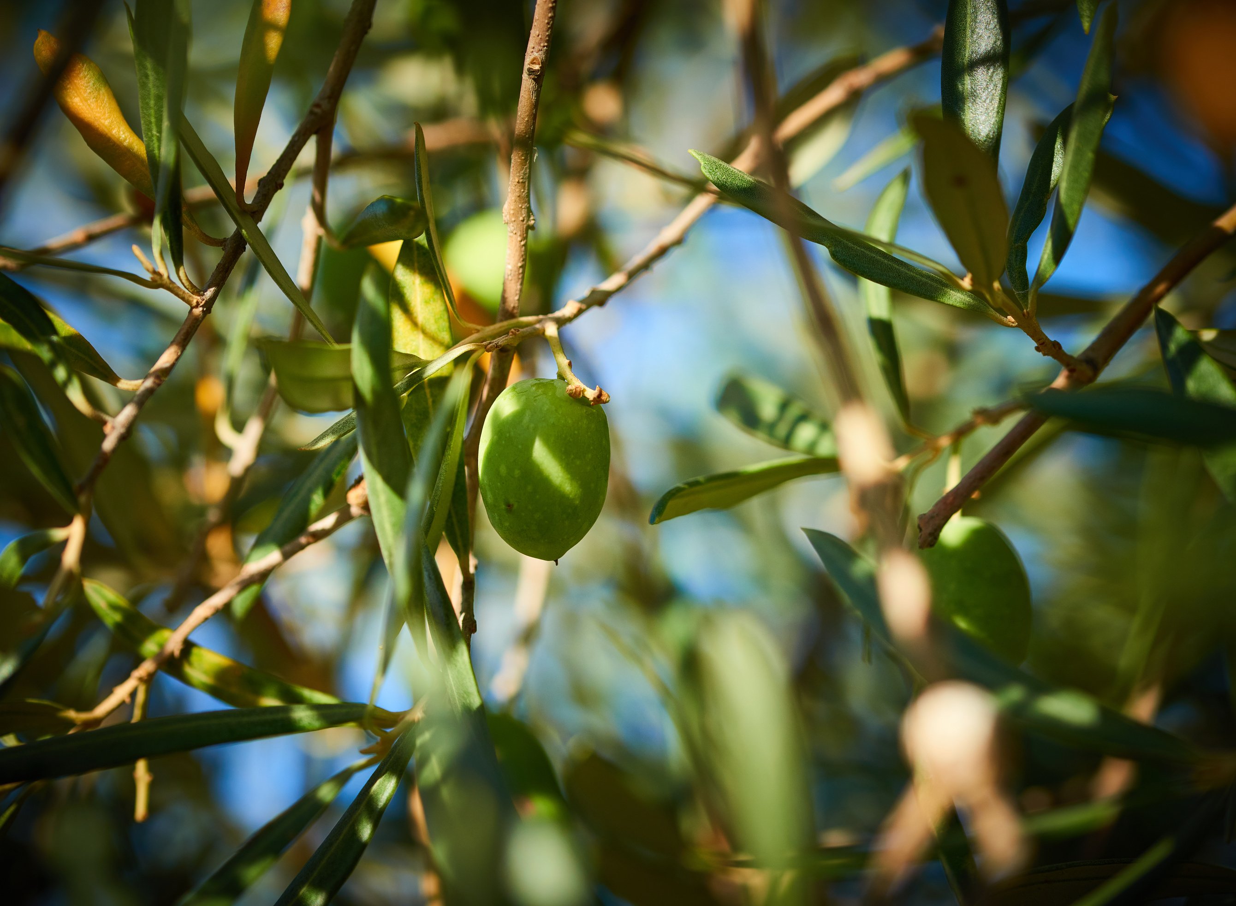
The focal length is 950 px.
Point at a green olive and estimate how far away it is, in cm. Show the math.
Position in the image: (543, 467)
Opposite edges: (543, 378), (544, 559)
Apparent size = sqrt((544 - 543)^2 + (559 - 378)^2) = 181 px
Physical size: about 2.3 cm
Depth = focal length * physical size / apparent size = 950 * 2.3 / 181 = 12.1 cm
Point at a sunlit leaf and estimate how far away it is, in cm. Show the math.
Position in the image: (834, 238)
Opposite edges: (693, 153), (990, 311)
Apparent size = sqrt((990 - 693)^2 + (311 - 153)^2) = 336 px
Physical size: about 4.2 cm
Depth = focal length * physical size / apparent size = 950 * 4.2 / 336 = 11.9 cm
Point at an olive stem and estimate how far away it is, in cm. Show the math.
Position in the image: (567, 373)
Opposite edges: (544, 328), (595, 404)
Apparent size = sqrt((595 - 544)^2 + (404 - 328)^2) = 92 px
Physical size: about 1.2 cm
Depth = focal length * physical size / apparent size = 950 * 1.2 / 92 = 12.4 cm
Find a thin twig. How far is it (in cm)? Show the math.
Position in the image: (215, 606)
Opposite edges: (79, 722), (351, 505)
Apparent size = sqrt((351 - 79)^2 + (722 - 505)^2) = 348 px
Physical size: about 4.8 cm
Depth = focal length * physical size / apparent size = 950 * 4.8 / 348 = 13.1 cm
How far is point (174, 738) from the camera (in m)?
0.108
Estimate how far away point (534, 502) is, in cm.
11.7
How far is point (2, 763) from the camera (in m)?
0.100
